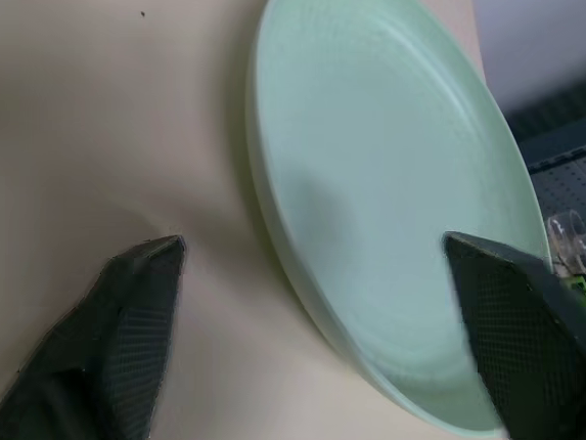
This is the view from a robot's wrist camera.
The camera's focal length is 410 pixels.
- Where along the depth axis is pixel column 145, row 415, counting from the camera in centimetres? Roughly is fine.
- 7 cm
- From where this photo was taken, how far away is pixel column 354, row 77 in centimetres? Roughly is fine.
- 20 cm
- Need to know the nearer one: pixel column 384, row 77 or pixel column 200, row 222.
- pixel column 200, row 222
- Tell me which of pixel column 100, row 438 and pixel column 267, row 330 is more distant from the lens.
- pixel column 267, row 330
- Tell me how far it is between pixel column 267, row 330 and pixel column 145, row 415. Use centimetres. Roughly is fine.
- 6 cm
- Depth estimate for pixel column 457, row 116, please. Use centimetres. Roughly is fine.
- 26 cm
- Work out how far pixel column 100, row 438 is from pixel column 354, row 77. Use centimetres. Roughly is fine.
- 18 cm
